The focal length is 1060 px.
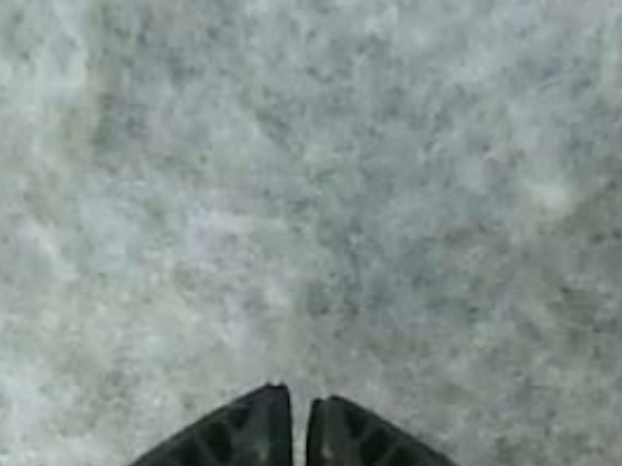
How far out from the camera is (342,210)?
0.417 ft

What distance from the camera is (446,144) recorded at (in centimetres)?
12.6

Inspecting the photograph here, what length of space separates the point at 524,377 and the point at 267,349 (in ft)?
0.105

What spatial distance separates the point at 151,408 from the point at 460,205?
0.045 meters

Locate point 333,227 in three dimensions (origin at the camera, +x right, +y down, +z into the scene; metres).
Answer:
(0.003, -0.001, 0.127)

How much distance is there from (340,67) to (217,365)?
39 millimetres

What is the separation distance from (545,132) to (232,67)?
38 mm

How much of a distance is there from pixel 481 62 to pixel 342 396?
0.044 m

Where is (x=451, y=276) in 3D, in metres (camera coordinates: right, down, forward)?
(0.017, 0.005, 0.128)

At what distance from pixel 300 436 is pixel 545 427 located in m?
0.031

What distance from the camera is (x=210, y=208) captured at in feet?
0.419

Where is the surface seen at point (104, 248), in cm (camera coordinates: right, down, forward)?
(-2.4, 0.2, 12.9)

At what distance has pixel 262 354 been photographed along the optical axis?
0.130 m

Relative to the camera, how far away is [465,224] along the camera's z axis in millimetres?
127

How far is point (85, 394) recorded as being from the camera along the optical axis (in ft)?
0.431

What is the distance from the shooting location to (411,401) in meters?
0.130

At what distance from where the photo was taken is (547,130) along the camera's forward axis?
0.409ft

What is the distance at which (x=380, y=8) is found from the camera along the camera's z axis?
12.4cm
